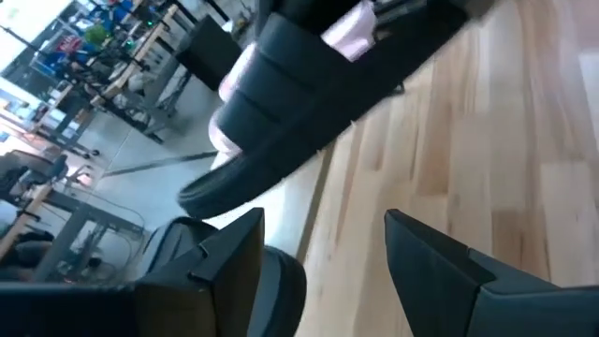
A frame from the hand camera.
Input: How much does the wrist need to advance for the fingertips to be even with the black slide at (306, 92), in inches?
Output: 1.6
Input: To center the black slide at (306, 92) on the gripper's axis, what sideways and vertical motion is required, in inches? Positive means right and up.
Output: -0.3, 1.7
